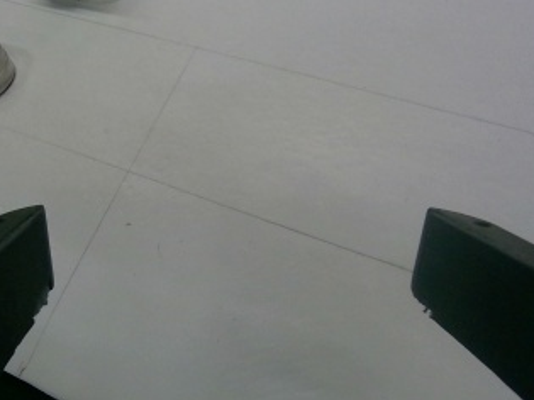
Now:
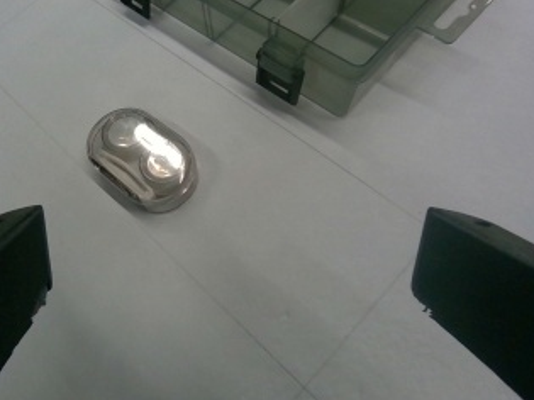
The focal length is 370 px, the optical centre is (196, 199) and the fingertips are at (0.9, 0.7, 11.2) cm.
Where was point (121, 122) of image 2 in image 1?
out of view
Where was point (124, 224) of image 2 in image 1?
out of view
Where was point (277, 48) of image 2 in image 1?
out of view
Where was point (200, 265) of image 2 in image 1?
[32, 125]
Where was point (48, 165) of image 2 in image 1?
out of view
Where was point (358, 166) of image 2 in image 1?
[136, 25]
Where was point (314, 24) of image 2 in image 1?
out of view
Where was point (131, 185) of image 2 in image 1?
out of view
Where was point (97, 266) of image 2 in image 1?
out of view
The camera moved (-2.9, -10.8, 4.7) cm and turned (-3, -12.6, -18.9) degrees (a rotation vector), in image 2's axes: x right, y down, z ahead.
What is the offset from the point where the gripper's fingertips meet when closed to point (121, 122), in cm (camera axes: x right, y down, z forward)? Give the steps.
Same point in image 1: out of view, so can't triangulate
Depth ~ 19.9 cm
Right of the camera = (x - centre x) * depth / focal length = (121 - 196) * 19.9 / 370 = -4.0 cm
Down from the camera = (y - centre y) * depth / focal length = (122 - 199) * 19.9 / 370 = -4.1 cm
From the fingertips = (right, down, depth) - fingertips = (-4.0, -4.1, 19.9) - (0.9, 0.7, 11.2) = (-4.9, -4.8, 8.7) cm
Would the fingertips close on that exact spot? no
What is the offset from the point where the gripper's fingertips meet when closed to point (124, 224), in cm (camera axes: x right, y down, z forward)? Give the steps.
Same point in image 1: out of view, so can't triangulate
Depth ~ 19.5 cm
Right of the camera = (x - centre x) * depth / focal length = (124 - 196) * 19.5 / 370 = -3.8 cm
Down from the camera = (y - centre y) * depth / focal length = (224 - 199) * 19.5 / 370 = 1.3 cm
From the fingertips = (right, down, depth) - fingertips = (-3.8, 1.3, 19.5) - (0.9, 0.7, 11.2) = (-4.7, 0.6, 8.3) cm
Would the fingertips close on that exact spot? no
